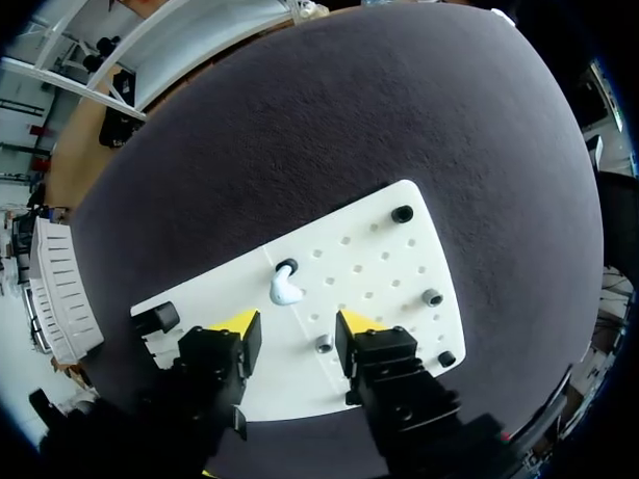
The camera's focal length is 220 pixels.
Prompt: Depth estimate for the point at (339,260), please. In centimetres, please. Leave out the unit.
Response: 14.2

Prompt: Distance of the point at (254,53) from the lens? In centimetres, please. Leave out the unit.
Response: 14.4

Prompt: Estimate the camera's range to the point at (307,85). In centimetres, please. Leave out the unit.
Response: 14.3

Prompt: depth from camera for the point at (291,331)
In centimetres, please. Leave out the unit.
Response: 14.8

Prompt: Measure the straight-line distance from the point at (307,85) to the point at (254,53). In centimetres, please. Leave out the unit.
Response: 7.4

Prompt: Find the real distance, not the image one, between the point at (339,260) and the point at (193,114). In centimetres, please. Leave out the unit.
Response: 18.2

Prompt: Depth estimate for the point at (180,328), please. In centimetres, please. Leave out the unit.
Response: 15.9

